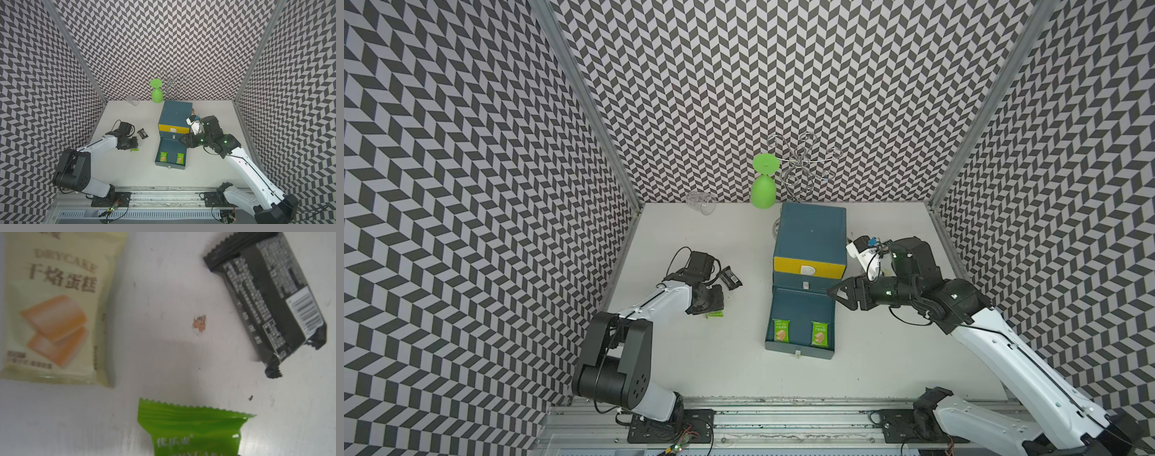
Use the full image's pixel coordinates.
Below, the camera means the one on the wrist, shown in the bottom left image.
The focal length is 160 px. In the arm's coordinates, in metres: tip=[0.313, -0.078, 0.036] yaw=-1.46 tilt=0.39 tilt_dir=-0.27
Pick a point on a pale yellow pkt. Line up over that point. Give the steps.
Pale yellow pkt: at (57, 303)
Spot straight below the gripper: (181, 452)
Offset right in the picture ~ -0.063 m
Offset up in the picture ~ 0.081 m
Picture right, in the arm's axes = (cos(yaw), sin(yaw)) = (cos(-1.46), sin(-1.46)) = (0.111, -0.994)
Picture up, in the arm's axes = (-sin(yaw), cos(yaw)) = (0.994, 0.111)
Move = offset right * picture right + offset up * picture up = -0.063 * (0.111, -0.994) + 0.081 * (0.994, 0.111) = (0.074, 0.072) m
Goal = tip + move = (0.313, -0.078) + (0.074, 0.072) = (0.387, -0.006) m
Length of the move = sqrt(0.074**2 + 0.072**2) = 0.103 m
Lined up to begin with (within 0.02 m)? 0.103 >= 0.02, so no
